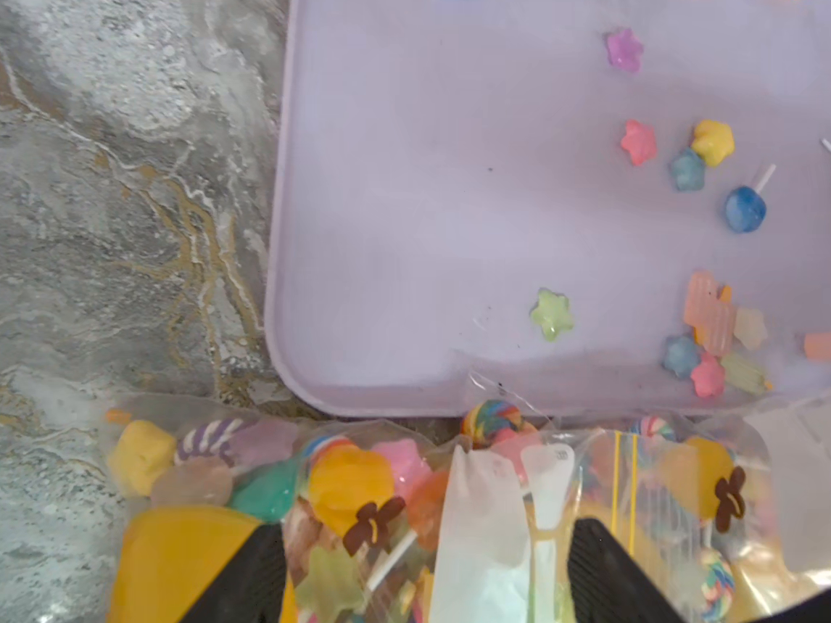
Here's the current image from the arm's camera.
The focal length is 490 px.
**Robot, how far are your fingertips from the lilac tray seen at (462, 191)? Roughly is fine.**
Approx. 0.15 m

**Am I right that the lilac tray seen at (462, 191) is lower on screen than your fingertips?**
No

